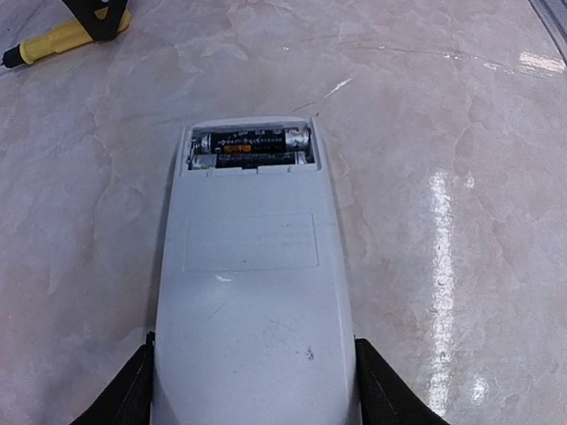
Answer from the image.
**Question:** How far does the arm still need to advance before the fingertips are even with the screwdriver seen at 62,37, in centimeters?
**Answer:** 16.0 cm.

**Question:** alignment move for the screwdriver seen at 62,37, in centimeters?
**Answer:** Left: 12.4 cm / up: 8.8 cm.

**Question:** Quick check: fingertips to the remote control seen at 252,274, along the approach axis, how far, in centimeters?
**Answer:** 1.3 cm.

